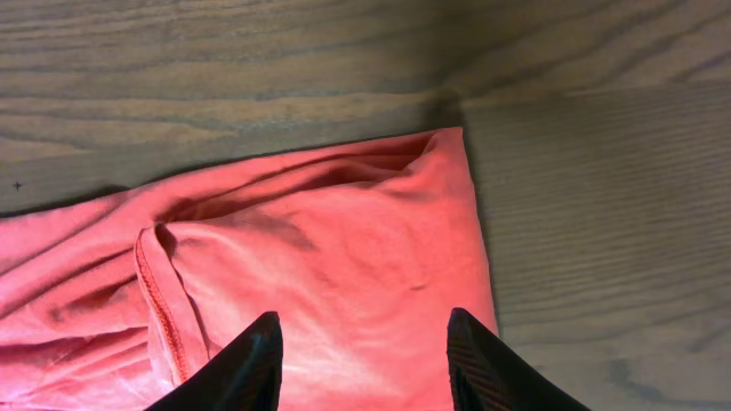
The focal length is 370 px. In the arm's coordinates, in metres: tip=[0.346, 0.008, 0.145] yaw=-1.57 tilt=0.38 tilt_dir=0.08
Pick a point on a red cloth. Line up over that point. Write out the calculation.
Red cloth: at (326, 234)
Going straight down, the gripper lands at: (370, 247)
Gap right in the picture ≈ -0.028 m
Gap up in the picture ≈ 0.008 m
Picture right, in the arm's axes = (cos(yaw), sin(yaw)) = (cos(-1.57), sin(-1.57)) = (0.001, -1.000)
Picture up, in the arm's axes = (-sin(yaw), cos(yaw)) = (1.000, 0.001)
Move = gap right · picture right + gap up · picture up = -0.028 · (0.001, -1.000) + 0.008 · (1.000, 0.001) = (0.008, 0.028) m
New position = tip + move = (0.346, 0.008) + (0.008, 0.028) = (0.354, 0.036) m
Distance to move = √(0.008² + 0.028²) = 0.029 m
Lined up to begin with (within 0.02 m)? 0.029 ≥ 0.02, so no
